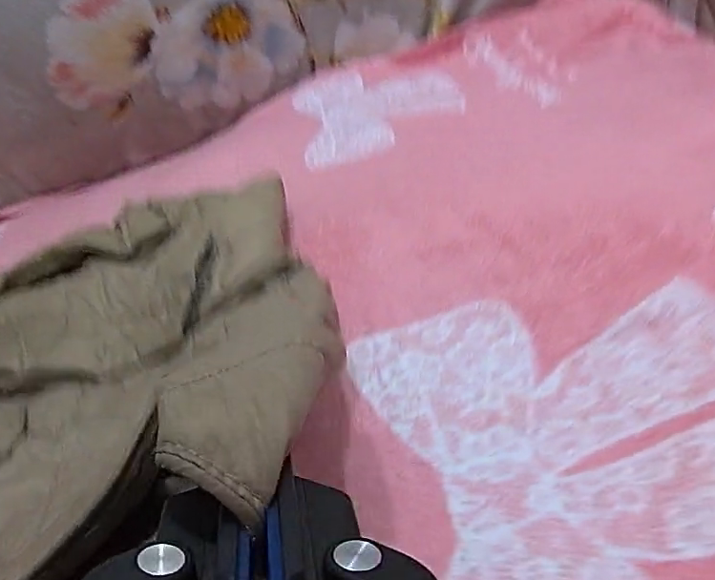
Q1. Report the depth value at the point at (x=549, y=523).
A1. roughly 23.3 cm

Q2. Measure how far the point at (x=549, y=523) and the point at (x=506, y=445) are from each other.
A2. roughly 5.2 cm

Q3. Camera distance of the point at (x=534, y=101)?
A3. roughly 63.0 cm

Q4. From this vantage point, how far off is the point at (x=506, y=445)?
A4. roughly 27.7 cm

